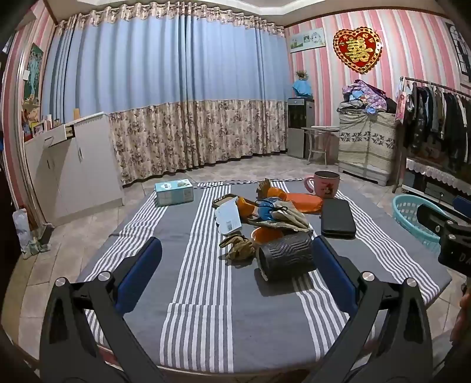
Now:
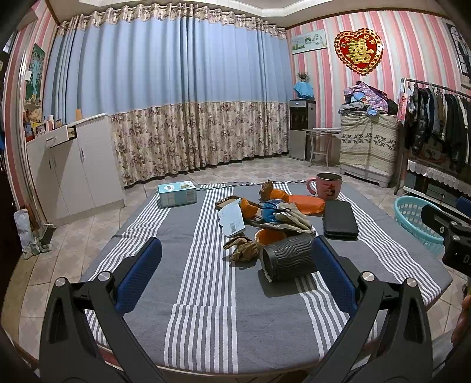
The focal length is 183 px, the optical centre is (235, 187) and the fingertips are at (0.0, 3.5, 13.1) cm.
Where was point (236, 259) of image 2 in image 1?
[232, 257]
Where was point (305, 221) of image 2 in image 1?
[302, 219]
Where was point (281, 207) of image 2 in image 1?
[278, 206]
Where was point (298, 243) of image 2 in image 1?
[294, 242]
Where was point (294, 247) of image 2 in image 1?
[290, 246]
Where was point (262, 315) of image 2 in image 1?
[258, 315]
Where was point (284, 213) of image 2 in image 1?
[281, 211]
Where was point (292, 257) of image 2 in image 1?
[288, 256]
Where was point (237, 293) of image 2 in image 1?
[233, 292]
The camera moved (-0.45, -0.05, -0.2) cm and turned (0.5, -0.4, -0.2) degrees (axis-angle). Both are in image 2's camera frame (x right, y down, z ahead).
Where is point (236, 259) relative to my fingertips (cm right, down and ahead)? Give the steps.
In image 1: (232, 257)
Lens distortion: small
Corrected for the turn = (232, 257) rotated by (-0.5, 0.4, 0.2) degrees = (233, 259)
Disparity in x = 233 - 236 = -3 px, too small to triangulate
Depth by eye ~ 28.7 cm
Right of the camera ~ 0.1 cm
Down from the camera ~ 11.9 cm
From the fingertips = (right, down, depth) - fingertips = (0.1, 11.9, 28.7) - (0.0, 3.5, 13.1) = (0.1, 8.4, 15.6) cm
Would closing now pinch that exact spot? no
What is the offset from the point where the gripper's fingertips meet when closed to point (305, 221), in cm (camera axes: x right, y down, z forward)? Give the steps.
In image 1: (302, 219)
Lens distortion: small
Corrected for the turn = (302, 219) rotated by (-0.5, 0.4, 0.2) degrees = (303, 221)
Disparity in x = 303 - 305 = -2 px, too small to triangulate
Depth by eye ~ 33.6 cm
Right of the camera ~ 13.7 cm
Down from the camera ~ 6.6 cm
From the fingertips = (right, down, depth) - fingertips = (13.7, 6.6, 33.6) - (0.0, 3.5, 13.1) = (13.7, 3.1, 20.5) cm
Would closing now pinch that exact spot? no
